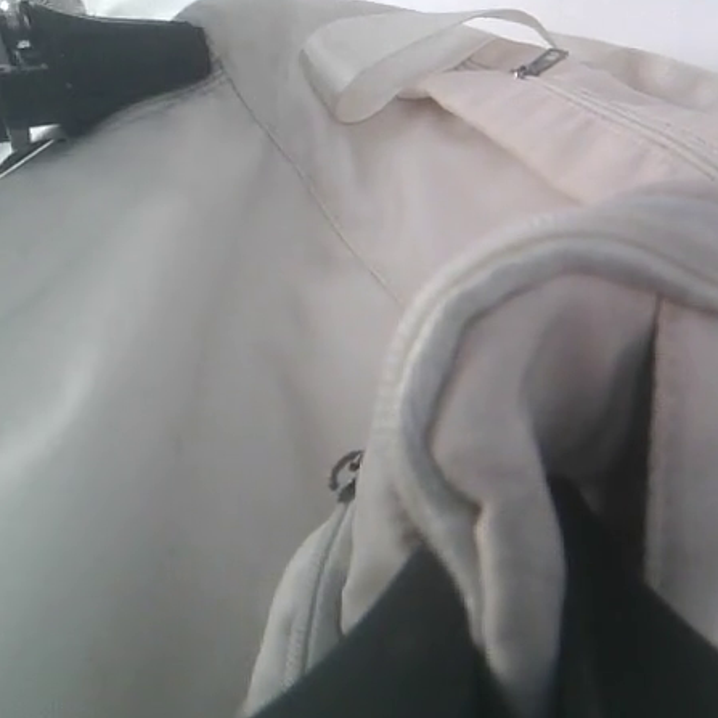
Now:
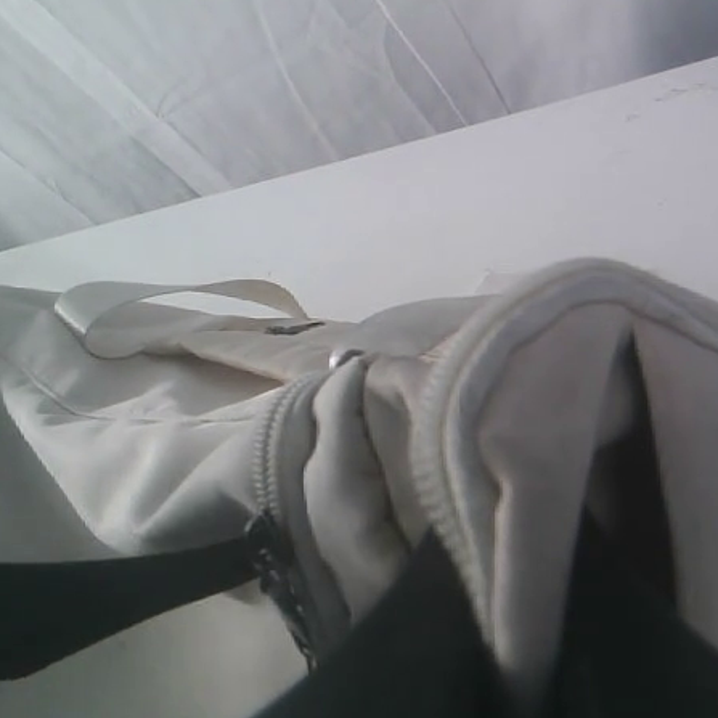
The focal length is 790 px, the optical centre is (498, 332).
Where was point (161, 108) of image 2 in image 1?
out of view
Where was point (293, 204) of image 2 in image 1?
out of view
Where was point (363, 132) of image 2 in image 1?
out of view
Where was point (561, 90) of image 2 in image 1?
out of view
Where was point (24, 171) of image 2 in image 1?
out of view
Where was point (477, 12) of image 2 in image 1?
out of view
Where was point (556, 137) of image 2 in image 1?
out of view
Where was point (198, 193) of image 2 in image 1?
out of view
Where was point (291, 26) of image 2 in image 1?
out of view
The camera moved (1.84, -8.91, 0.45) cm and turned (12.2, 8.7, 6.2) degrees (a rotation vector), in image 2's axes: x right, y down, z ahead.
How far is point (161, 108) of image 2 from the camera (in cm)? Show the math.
Match in image 1: out of view, so can't triangulate
Depth ≈ 86.2 cm
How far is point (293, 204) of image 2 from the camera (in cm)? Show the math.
Match in image 1: out of view, so can't triangulate
Depth ≈ 71.7 cm
